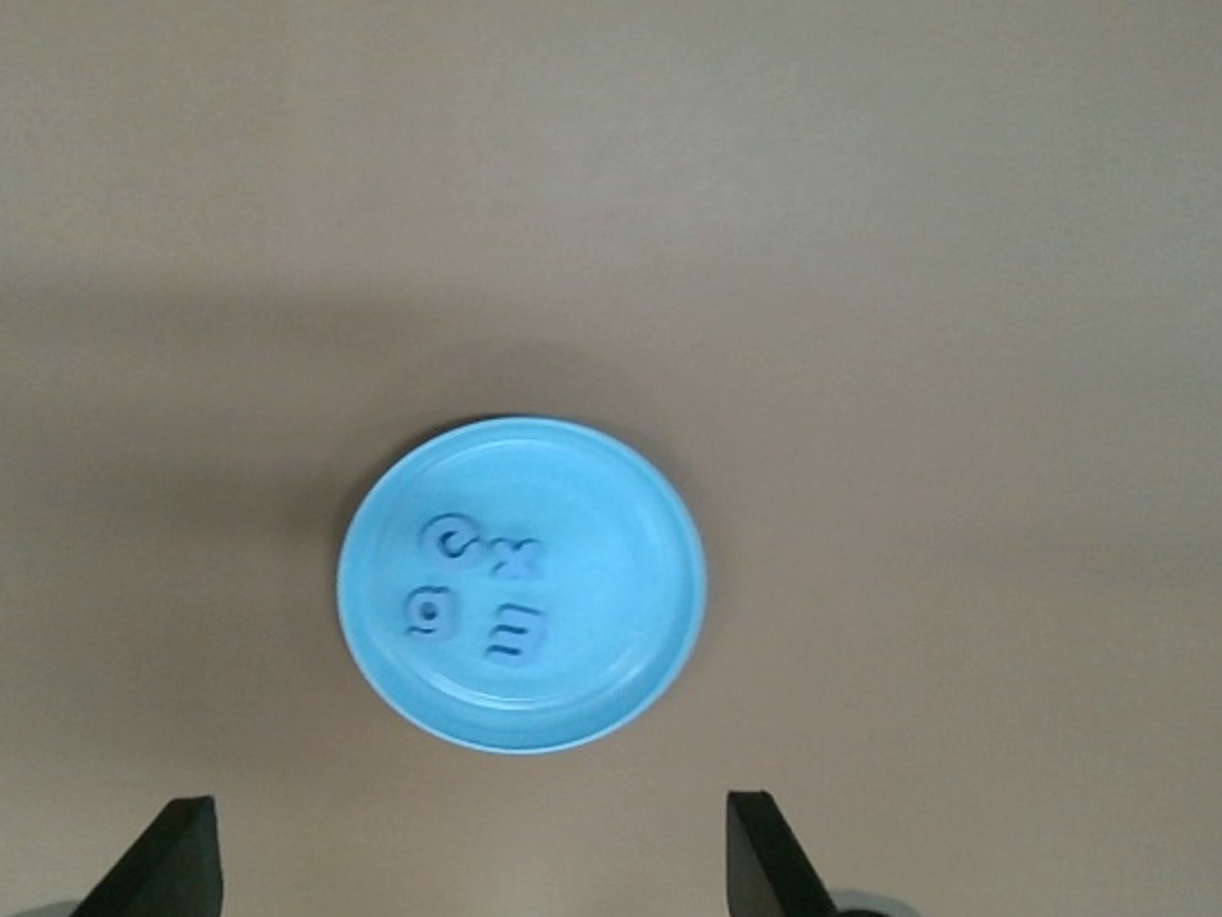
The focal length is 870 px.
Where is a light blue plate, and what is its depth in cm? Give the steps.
Pixel: (520, 581)
Edge pixels: (337, 585), (705, 585)
Apparent span = 705 - 337 = 368 px
Physical span ≈ 19.9 cm
Depth = focal length · physical span / apparent span = 870 · 19.9 / 368 = 47.0 cm
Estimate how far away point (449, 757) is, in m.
0.526
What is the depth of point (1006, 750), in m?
0.535
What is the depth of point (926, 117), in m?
0.425
